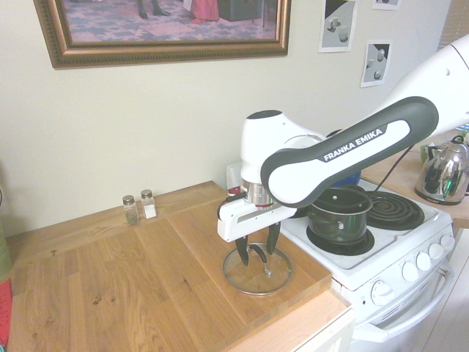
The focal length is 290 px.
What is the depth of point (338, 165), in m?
0.417
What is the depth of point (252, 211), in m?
0.609
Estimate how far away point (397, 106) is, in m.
0.377
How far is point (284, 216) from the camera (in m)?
0.669
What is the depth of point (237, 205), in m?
0.587
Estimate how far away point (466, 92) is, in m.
0.366
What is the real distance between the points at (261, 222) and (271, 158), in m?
0.212
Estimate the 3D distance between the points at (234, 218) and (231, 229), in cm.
2.3
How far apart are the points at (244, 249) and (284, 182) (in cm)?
25.9
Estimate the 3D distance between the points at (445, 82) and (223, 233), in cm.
43.5
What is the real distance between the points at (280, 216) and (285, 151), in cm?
24.7
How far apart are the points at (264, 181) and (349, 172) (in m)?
0.129
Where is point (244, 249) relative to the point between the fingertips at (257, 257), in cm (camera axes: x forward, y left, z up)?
-5.3, 3.3, 3.3
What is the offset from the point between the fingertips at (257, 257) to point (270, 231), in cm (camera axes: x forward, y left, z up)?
-1.0, -3.0, 6.5
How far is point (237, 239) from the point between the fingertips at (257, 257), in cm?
9.1
